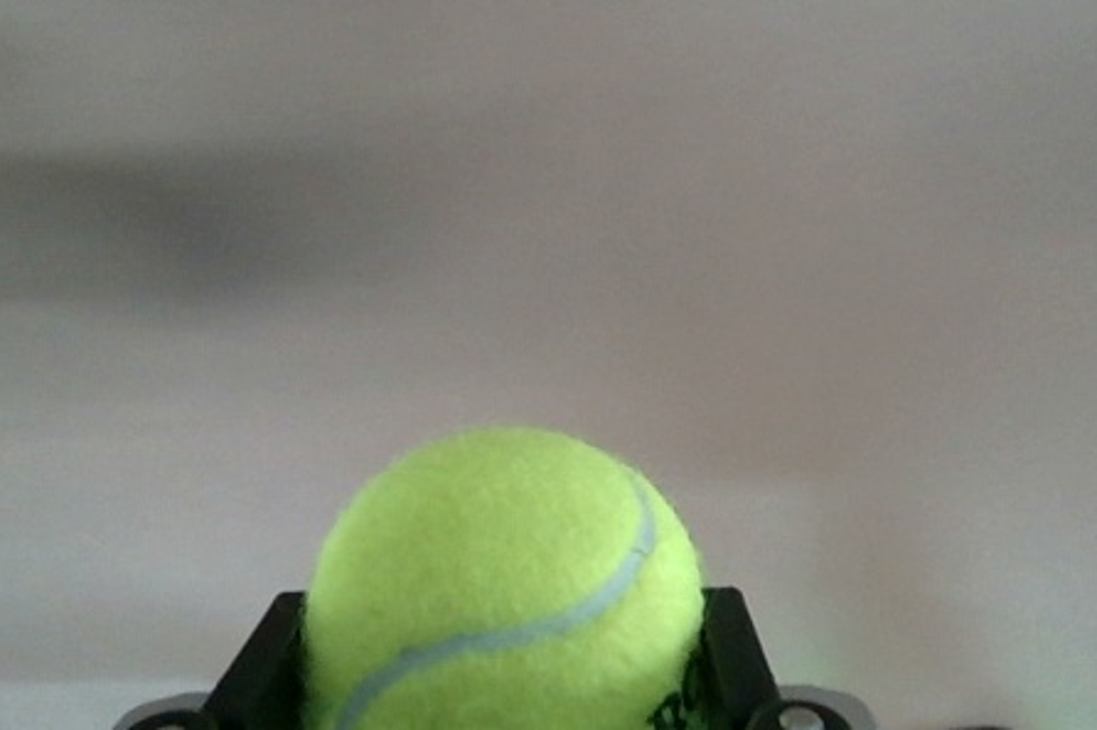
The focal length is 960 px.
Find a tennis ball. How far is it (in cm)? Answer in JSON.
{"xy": [502, 615], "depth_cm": 12.4}
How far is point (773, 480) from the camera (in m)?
0.457
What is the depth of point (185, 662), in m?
0.566
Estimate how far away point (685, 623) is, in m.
0.134
